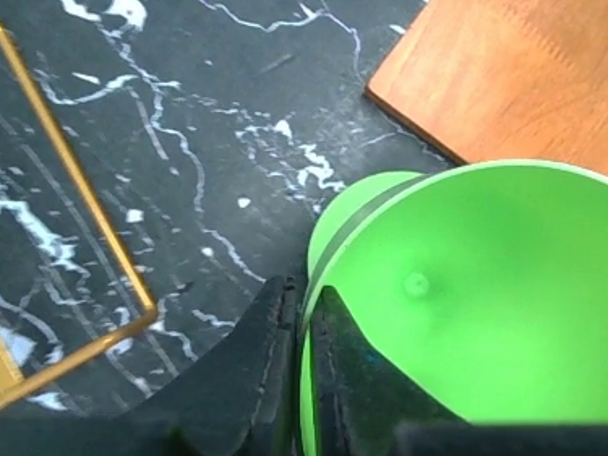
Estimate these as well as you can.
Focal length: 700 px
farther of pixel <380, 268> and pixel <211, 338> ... pixel <211, 338>
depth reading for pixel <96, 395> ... 31.4 cm
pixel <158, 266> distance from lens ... 31.2 cm
